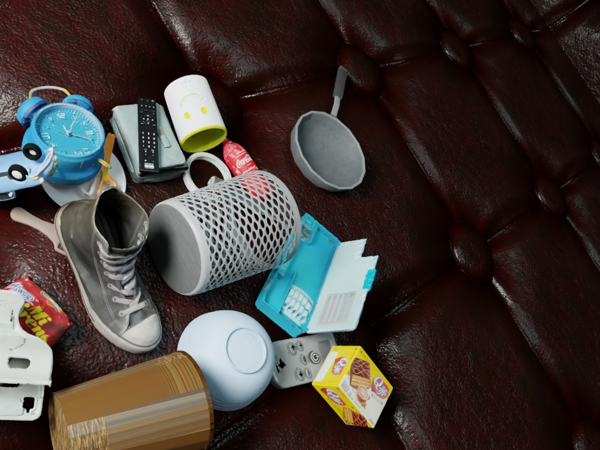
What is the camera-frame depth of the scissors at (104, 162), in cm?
88.9
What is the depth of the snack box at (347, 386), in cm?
93.9
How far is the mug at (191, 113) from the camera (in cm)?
100.2
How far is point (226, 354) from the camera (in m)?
0.809
